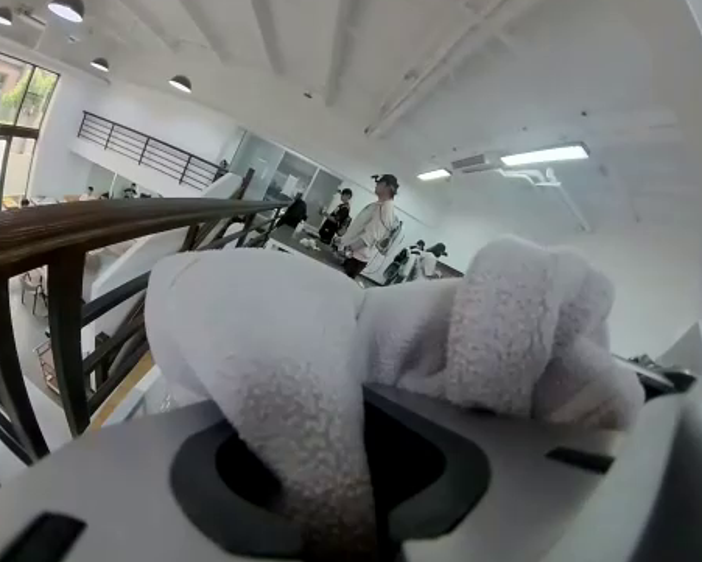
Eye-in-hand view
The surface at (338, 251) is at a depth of 2.446 m.
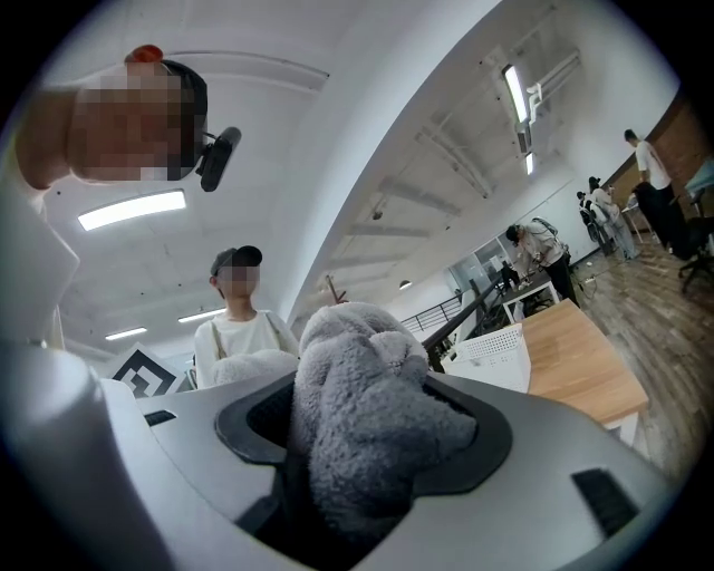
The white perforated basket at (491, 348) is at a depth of 0.538 m.
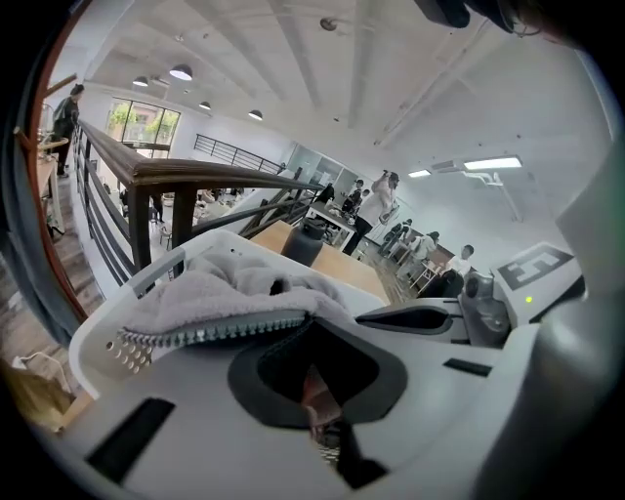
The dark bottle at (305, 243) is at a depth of 0.505 m.
